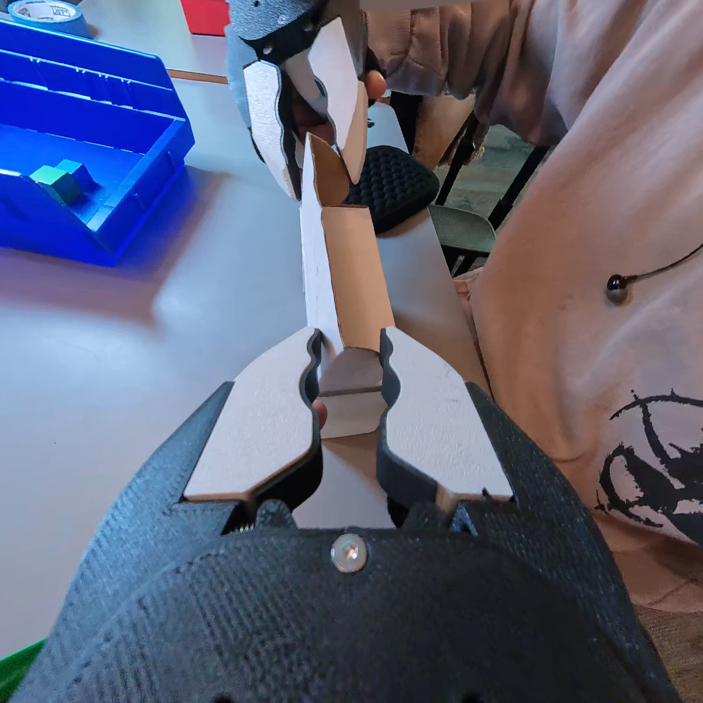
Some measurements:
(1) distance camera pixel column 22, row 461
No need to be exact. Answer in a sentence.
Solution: Relative to the camera, pixel column 22, row 461 sits at a depth of 0.21 meters.
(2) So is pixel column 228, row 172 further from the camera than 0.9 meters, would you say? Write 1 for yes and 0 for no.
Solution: 0
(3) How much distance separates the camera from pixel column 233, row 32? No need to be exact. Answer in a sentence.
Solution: Measured from the camera, pixel column 233, row 32 is 0.20 meters away.
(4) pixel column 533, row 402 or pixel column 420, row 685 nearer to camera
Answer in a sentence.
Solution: Out of pixel column 533, row 402 and pixel column 420, row 685, closest to the camera is pixel column 420, row 685.
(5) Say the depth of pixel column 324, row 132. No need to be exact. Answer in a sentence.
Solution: Relative to the camera, pixel column 324, row 132 sits at a depth of 0.25 meters.
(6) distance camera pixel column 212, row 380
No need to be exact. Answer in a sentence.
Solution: The range from the camera to pixel column 212, row 380 is 0.26 meters.
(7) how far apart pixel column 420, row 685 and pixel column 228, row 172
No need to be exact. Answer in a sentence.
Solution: The vector from pixel column 420, row 685 to pixel column 228, row 172 has a length of 0.48 meters.
